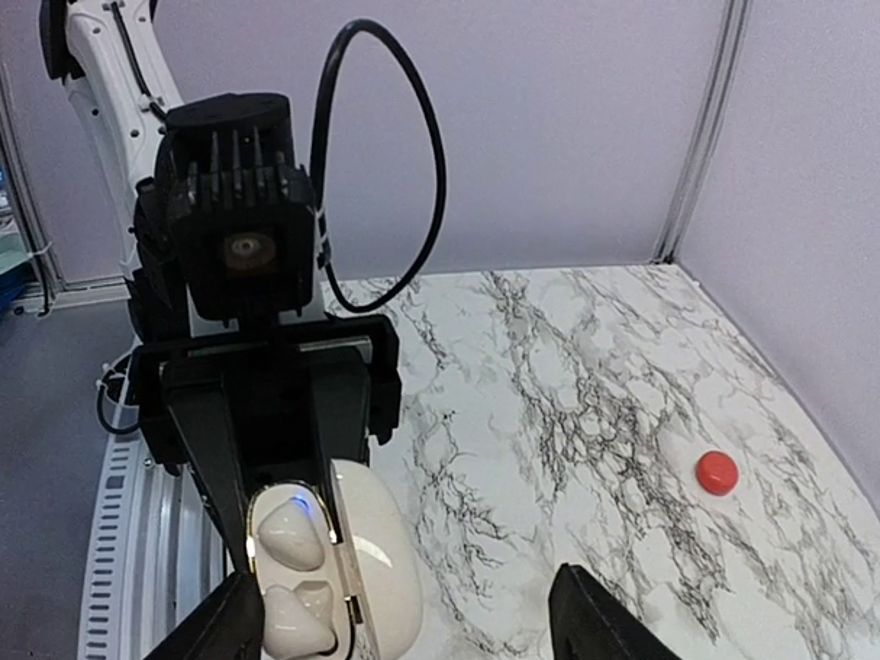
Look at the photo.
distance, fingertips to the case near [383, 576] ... 1.1 cm
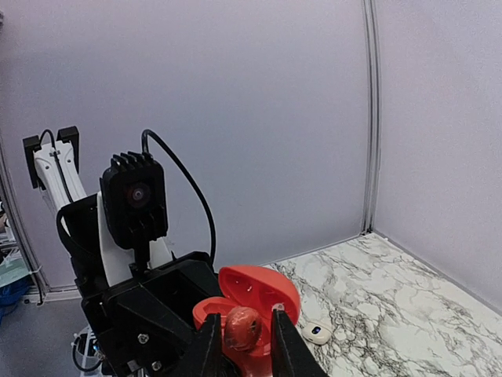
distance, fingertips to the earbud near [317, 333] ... 42.9 cm
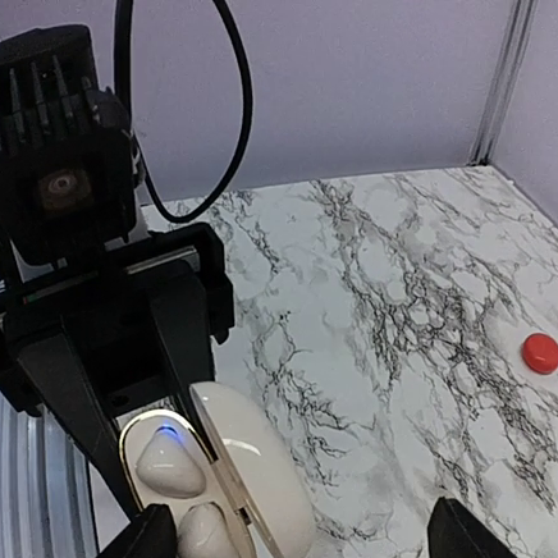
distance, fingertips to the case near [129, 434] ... 5.1 cm
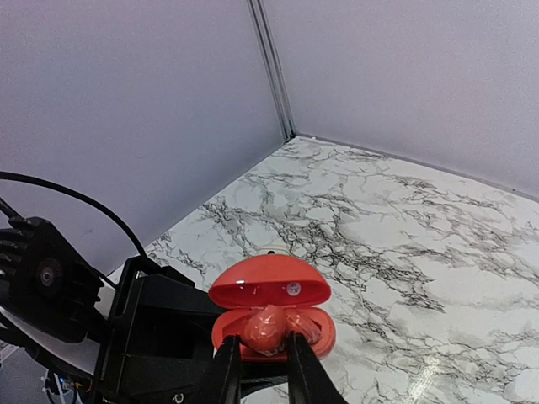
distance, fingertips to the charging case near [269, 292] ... 2.2 cm
